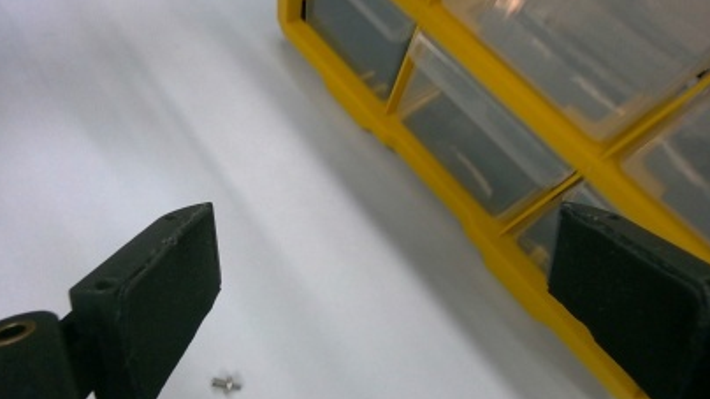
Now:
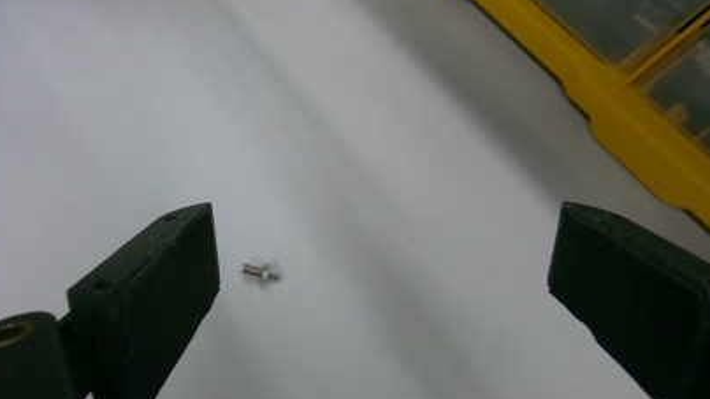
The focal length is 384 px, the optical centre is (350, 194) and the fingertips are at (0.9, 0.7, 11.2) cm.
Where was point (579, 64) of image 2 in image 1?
[469, 215]
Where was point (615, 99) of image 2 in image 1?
[495, 244]
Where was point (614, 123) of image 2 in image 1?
[496, 260]
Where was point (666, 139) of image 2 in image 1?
[530, 275]
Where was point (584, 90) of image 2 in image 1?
[475, 233]
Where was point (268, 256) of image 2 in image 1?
[233, 369]
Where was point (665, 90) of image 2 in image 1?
[528, 237]
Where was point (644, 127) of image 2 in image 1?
[514, 265]
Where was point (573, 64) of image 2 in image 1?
[466, 214]
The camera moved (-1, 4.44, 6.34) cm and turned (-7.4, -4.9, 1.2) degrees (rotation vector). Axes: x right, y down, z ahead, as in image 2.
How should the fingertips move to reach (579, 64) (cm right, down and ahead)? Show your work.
In image 1: (469, 215)
Lens distortion: small
With the camera's turn undone = (469, 215) rotated by (7.4, 4.9, -1.2) degrees = (506, 162)
Parallax in y = 162 - 64 = 98 px
Pixels from centre = 162 - 194 = -32 px
Depth = (focal length * move down - pixels from centre * move ahead) / parallax = (384 * 4.44 - (-32) * 6.34) / 98 = (1704.96 - (-202.88)) / 98 = 1907.84 / 98 = 19.5 cm
Right of the camera ≈ 11.8 cm
Down from the camera ≈ -6.7 cm
Offset = (right, down, depth) - fingertips = (11.8, -6.7, 19.5) - (0.9, 0.7, 11.2) = (10.9, -7.4, 8.3) cm
Between the fingers? no
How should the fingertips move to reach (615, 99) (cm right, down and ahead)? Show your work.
In image 1: (495, 244)
Lens distortion: small
With the camera's turn undone = (495, 244) rotated by (7.4, 4.9, -1.2) degrees = (533, 192)
Parallax in y = 192 - 99 = 93 px
Pixels from centre = 192 - 194 = -2 px
Depth = (focal length * move down - pixels from centre * move ahead) / parallax = (384 * 4.44 - (-2) * 6.34) / 93 = (1704.96 - (-12.68)) / 93 = 1717.64 / 93 = 18.5 cm
Right of the camera ≈ 13.0 cm
Down from the camera ≈ -4.6 cm
Offset = (right, down, depth) - fingertips = (13.0, -4.6, 18.5) - (0.9, 0.7, 11.2) = (12.1, -5.3, 7.3) cm
Between the fingers? no
